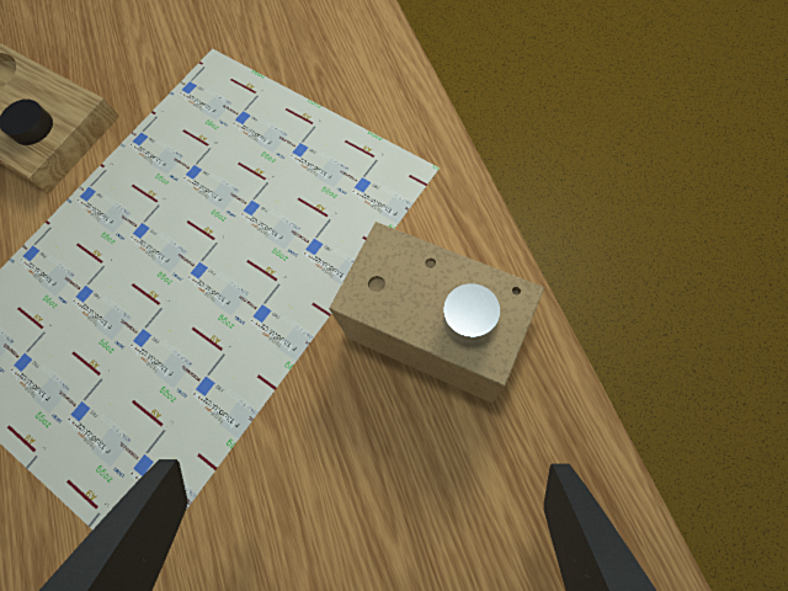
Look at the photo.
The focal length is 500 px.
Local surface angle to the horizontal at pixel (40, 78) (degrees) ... 0
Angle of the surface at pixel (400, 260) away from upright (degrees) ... 90
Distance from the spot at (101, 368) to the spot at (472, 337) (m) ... 0.23
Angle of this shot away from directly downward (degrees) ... 20
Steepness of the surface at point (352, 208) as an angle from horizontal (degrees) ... 0
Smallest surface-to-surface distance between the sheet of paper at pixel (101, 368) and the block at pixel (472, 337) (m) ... 0.01
